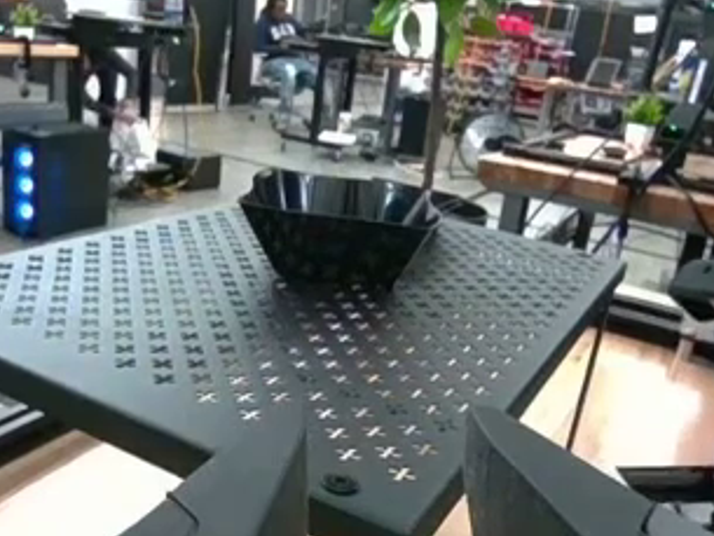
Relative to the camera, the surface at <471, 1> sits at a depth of sixty-six centimetres.
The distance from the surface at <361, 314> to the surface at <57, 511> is nineteen centimetres.
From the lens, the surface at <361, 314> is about thirty-one centimetres away.
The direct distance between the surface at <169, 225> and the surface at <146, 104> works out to three hundred seventy-nine centimetres.
